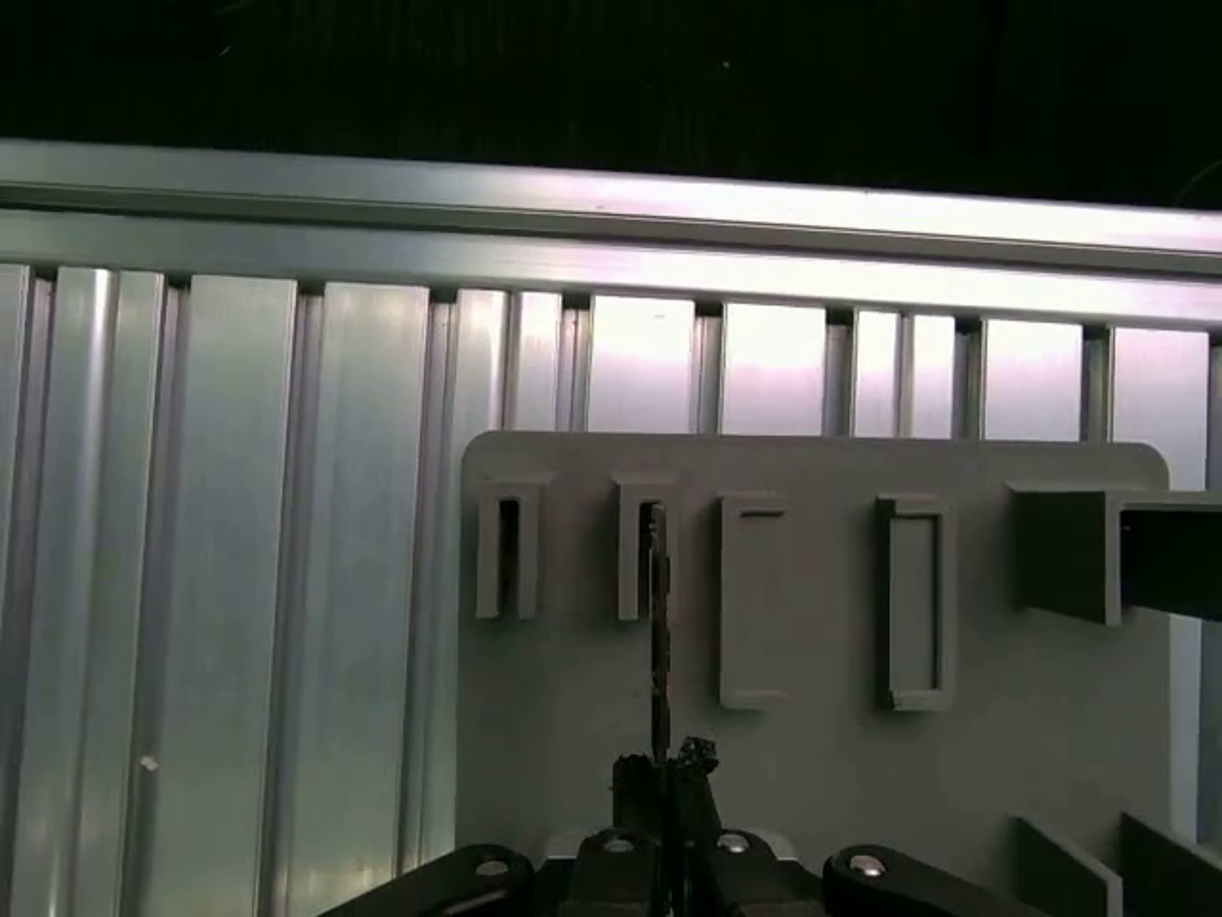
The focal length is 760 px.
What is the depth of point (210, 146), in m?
1.016
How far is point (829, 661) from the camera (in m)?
0.217
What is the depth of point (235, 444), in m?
0.221
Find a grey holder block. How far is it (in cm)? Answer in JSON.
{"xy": [1104, 553], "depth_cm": 18.3}
